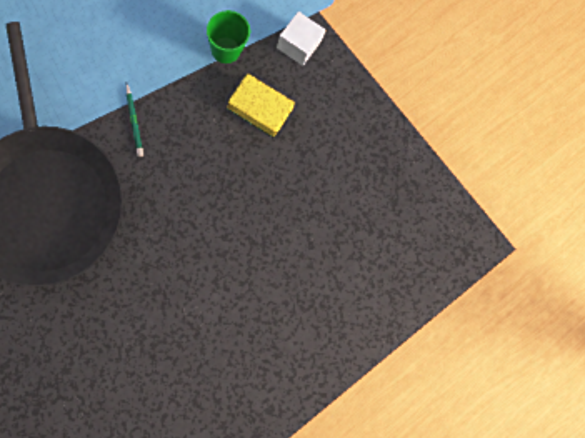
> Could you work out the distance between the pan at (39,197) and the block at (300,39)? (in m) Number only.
0.48
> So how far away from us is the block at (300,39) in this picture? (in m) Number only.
1.27
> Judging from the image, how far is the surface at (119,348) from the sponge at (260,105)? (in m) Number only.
0.42
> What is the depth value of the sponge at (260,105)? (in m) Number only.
1.25
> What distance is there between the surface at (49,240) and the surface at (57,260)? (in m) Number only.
0.03
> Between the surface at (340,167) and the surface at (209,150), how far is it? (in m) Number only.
0.21
